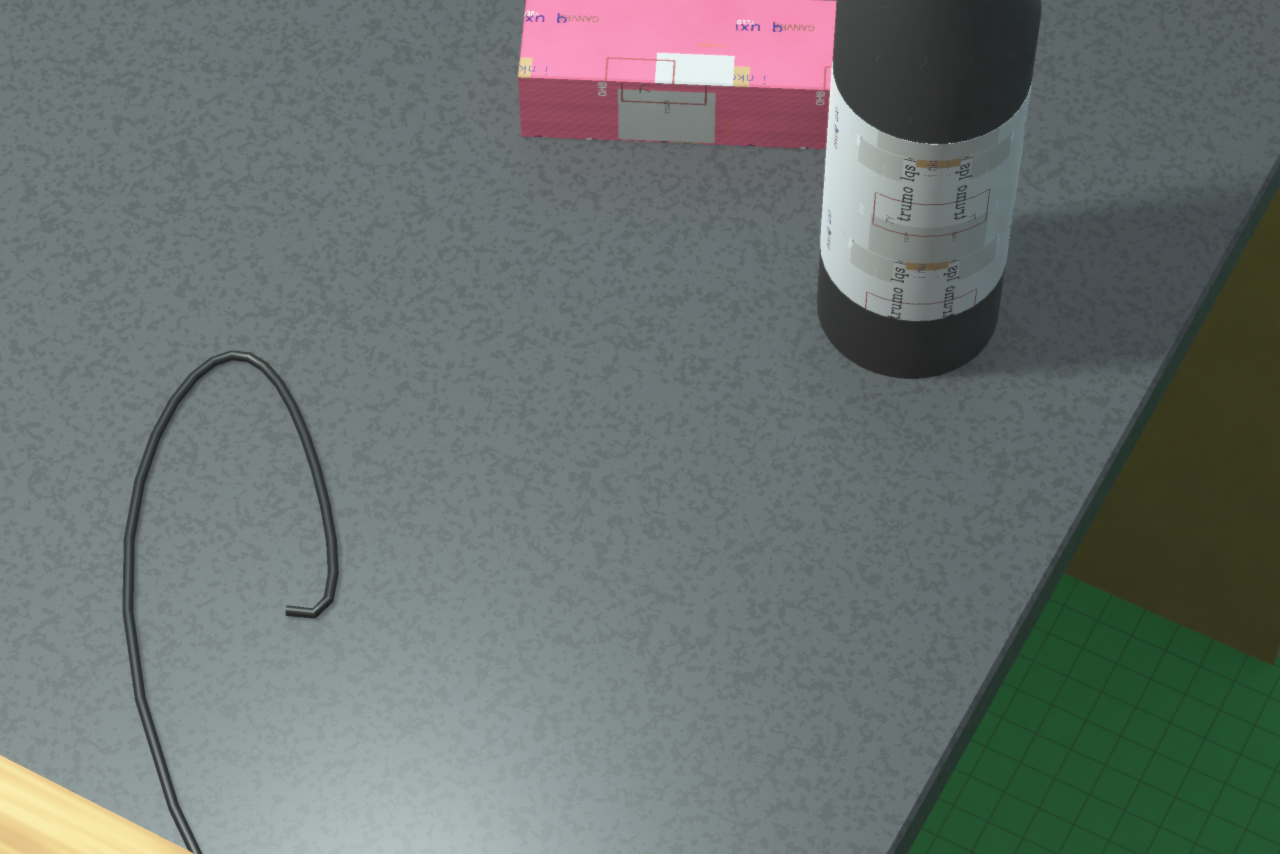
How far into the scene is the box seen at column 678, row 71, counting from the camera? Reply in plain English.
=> It's roughly 4.6 feet from the lens.
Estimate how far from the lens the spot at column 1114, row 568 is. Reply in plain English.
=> 7.6 feet or so.
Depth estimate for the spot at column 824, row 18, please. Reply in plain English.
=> 4.6 feet from the camera.
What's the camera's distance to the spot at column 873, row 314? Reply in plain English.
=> 4.3 feet, roughly.
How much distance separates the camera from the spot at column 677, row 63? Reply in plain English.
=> Somewhere near 4.6 feet.
